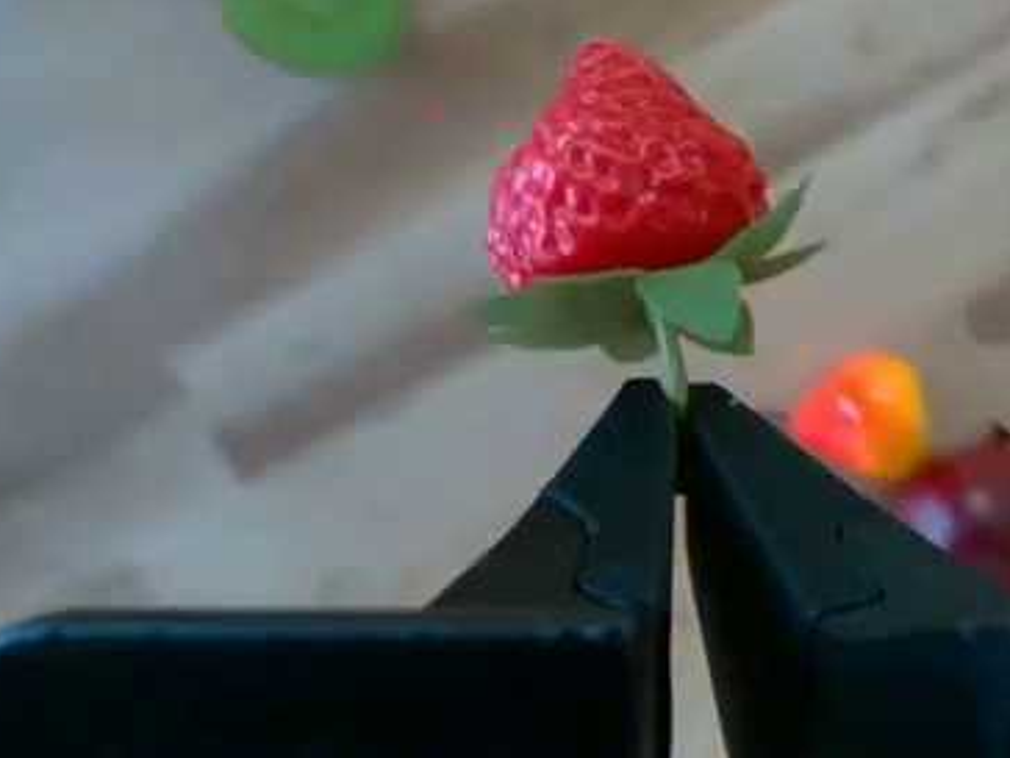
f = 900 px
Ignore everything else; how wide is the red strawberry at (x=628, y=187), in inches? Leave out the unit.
1.1
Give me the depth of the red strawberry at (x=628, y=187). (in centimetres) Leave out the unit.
9.5
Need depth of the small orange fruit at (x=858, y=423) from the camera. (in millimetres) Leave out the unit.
230
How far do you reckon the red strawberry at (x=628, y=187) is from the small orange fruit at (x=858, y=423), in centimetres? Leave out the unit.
15.8
